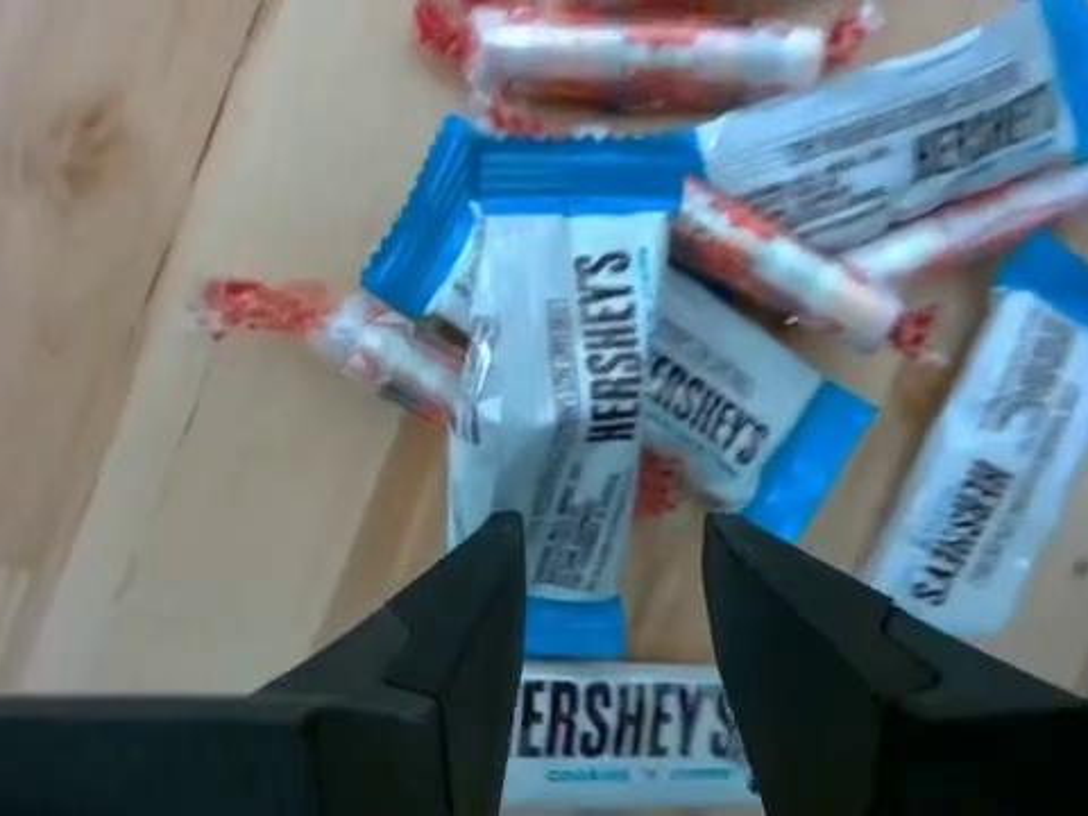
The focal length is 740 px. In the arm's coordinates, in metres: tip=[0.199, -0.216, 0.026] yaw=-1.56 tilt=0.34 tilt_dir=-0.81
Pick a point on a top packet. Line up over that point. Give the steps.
Top packet: pixel (556, 386)
Where the gripper would land: (594, 523)
Offset right in the image ≈ -0.008 m
Offset up in the image ≈ 0.023 m
Image right, in the arm's axes = (cos(yaw), sin(yaw)) = (cos(-1.56), sin(-1.56)) = (0.011, -1.000)
Image up, in the arm's axes = (-sin(yaw), cos(yaw)) = (1.000, 0.011)
Move = offset right · image right + offset up · image up = -0.008 · (0.011, -1.000) + 0.023 · (1.000, 0.011) = (0.023, 0.008) m
Goal = tip + move = (0.199, -0.216) + (0.023, 0.008) = (0.222, -0.208) m
Length of the move = √(0.023² + 0.008²) = 0.024 m
Lined up before moving (within 0.02 m)? 0.024 ≥ 0.02, so no
